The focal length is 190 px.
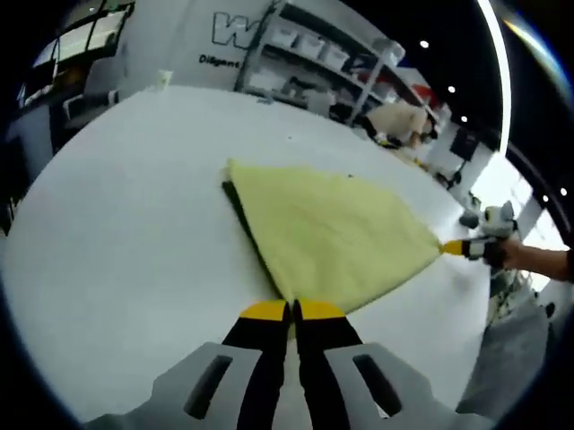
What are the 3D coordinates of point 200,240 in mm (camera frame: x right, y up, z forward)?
(-77, -21, 149)

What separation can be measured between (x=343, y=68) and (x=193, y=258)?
3.354 metres

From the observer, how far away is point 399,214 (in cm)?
32.4

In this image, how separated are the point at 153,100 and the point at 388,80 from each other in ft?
11.343

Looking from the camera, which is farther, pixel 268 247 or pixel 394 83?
pixel 394 83

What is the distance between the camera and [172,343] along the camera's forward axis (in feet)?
0.268

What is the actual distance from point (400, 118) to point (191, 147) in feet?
6.247

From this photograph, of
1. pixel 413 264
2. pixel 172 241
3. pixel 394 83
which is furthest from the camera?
pixel 394 83

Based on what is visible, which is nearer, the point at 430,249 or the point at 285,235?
the point at 285,235

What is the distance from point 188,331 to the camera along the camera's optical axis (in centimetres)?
9.3

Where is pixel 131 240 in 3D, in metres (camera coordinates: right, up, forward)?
(-0.133, -0.021, 0.116)

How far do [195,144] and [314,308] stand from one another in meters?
0.285

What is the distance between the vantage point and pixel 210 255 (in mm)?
143

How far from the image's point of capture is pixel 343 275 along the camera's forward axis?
161 mm

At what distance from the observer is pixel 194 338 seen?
0.091m

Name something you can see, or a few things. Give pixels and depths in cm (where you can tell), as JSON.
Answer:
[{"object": "template", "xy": [238, 208], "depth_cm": 19.6}, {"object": "white table", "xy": [126, 233]}, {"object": "pale yellow garment", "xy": [327, 233], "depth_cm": 18.5}]

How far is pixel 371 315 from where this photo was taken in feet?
0.502

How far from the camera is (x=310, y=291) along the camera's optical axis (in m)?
0.137
